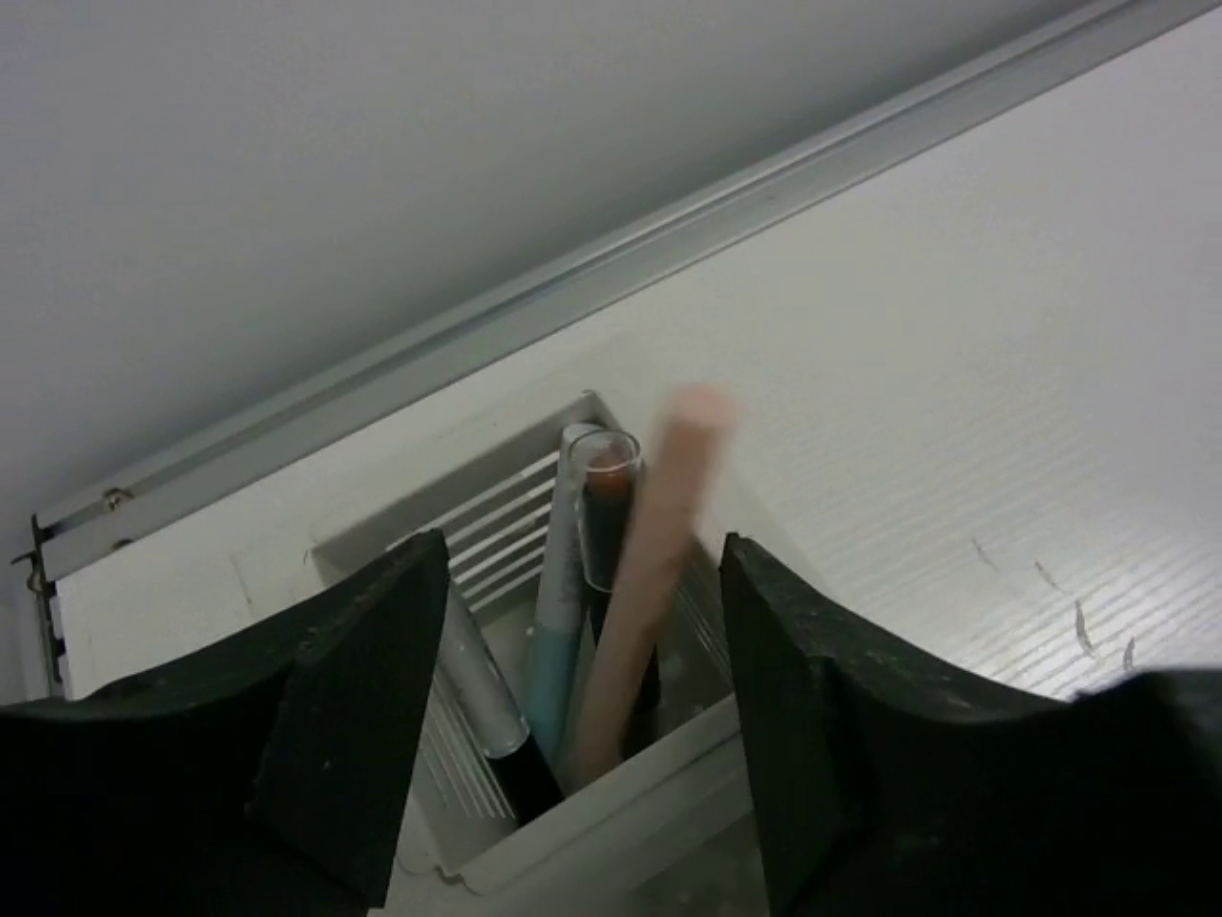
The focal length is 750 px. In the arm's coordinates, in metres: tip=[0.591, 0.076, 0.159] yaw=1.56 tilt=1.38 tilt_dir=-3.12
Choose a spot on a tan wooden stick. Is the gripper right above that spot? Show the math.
Tan wooden stick: pixel (608, 715)
Where the gripper would land: (611, 600)
Error right in the picture ≈ -0.003 m
Error up in the picture ≈ -0.024 m
Picture right, in the arm's axes = (cos(yaw), sin(yaw)) = (cos(1.56), sin(1.56)) = (0.011, 1.000)
Picture up, in the arm's axes = (-sin(yaw), cos(yaw)) = (-1.000, 0.011)
Move = error right · picture right + error up · picture up = -0.003 · (0.011, 1.000) + (-0.024) · (-1.000, 0.011) = (0.024, -0.003) m
Goal = tip + move = (0.591, 0.076) + (0.024, -0.003) = (0.615, 0.073) m
Distance to move = √(0.024² + (-0.003)²) = 0.024 m
Lined up (within 0.02 m)? 0.024 ≥ 0.02, so no
